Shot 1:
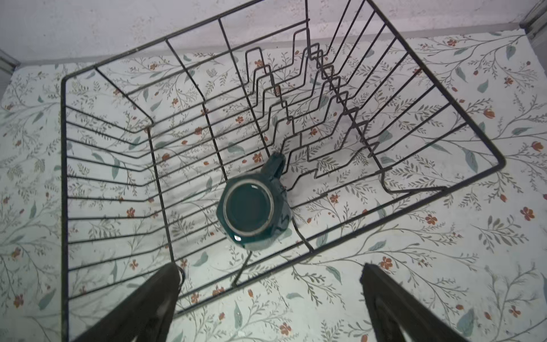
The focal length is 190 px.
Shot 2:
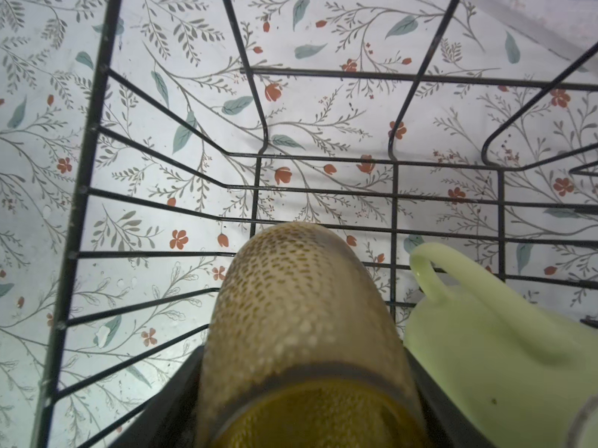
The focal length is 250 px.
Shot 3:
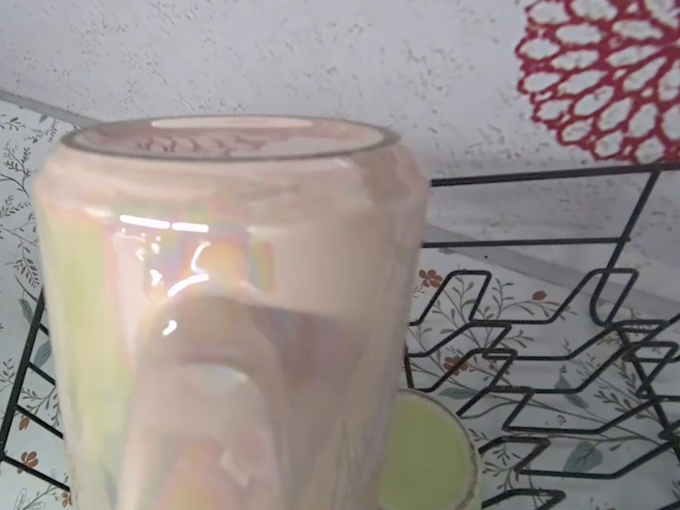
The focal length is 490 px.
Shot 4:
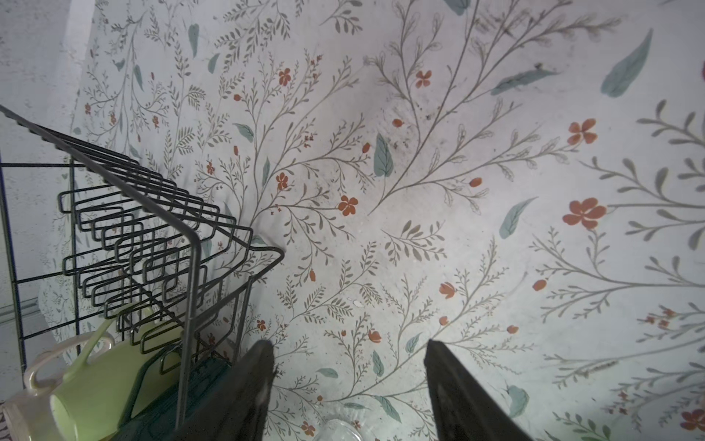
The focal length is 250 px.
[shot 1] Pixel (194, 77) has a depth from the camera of 16 in.
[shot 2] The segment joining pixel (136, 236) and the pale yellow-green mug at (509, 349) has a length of 10 in.
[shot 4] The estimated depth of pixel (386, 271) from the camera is 8 in.
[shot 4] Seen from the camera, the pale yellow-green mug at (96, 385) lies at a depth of 10 in.
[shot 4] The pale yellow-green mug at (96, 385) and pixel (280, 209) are 10 in apart.
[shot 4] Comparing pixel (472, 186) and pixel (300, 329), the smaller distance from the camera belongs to pixel (472, 186).
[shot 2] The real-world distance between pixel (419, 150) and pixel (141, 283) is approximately 10 in.
